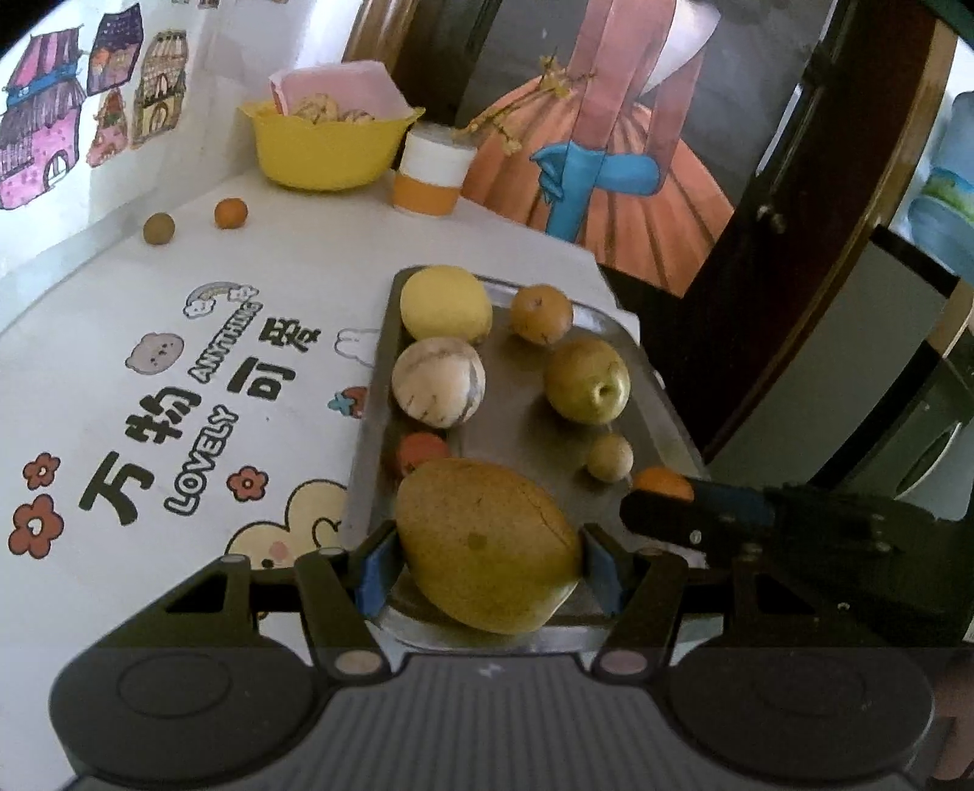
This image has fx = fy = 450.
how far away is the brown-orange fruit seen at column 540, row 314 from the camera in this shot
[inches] 12.4 in
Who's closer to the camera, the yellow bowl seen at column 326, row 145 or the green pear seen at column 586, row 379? The green pear
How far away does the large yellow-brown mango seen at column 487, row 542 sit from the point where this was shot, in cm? 12.4 cm
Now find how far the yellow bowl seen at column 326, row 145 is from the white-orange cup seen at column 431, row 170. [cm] 12.0 cm
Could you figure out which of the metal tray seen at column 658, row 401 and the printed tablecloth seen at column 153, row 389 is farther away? The metal tray
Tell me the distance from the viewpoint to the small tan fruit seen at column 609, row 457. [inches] 9.3 in
